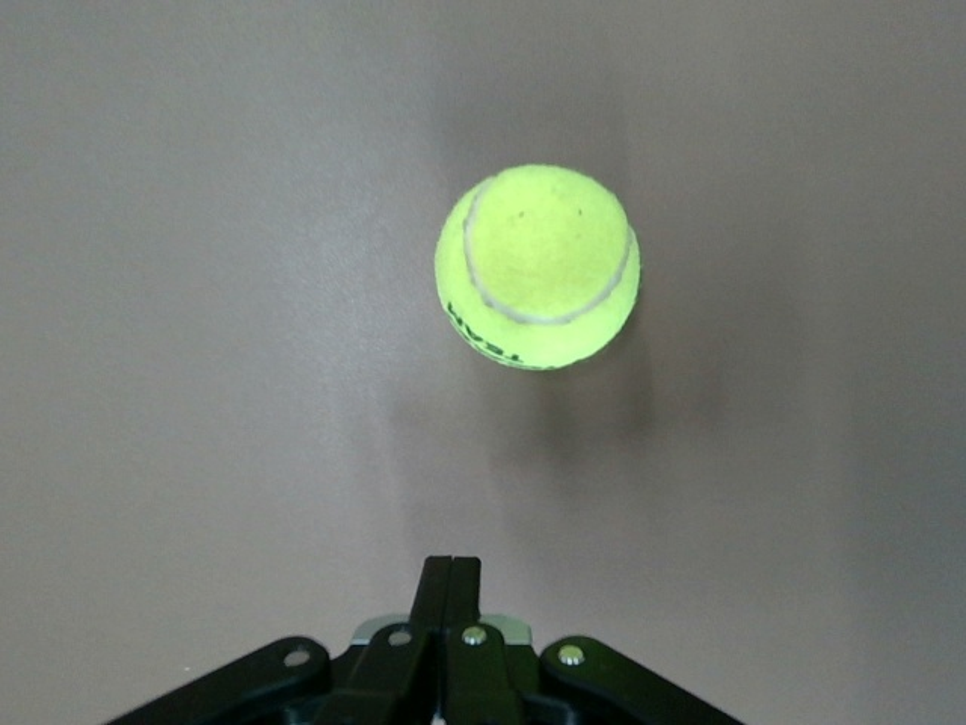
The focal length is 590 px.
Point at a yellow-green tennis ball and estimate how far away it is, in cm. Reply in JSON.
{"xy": [538, 256], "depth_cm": 14.4}
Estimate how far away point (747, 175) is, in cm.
21.4
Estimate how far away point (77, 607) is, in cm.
23.7
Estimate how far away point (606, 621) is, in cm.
23.9
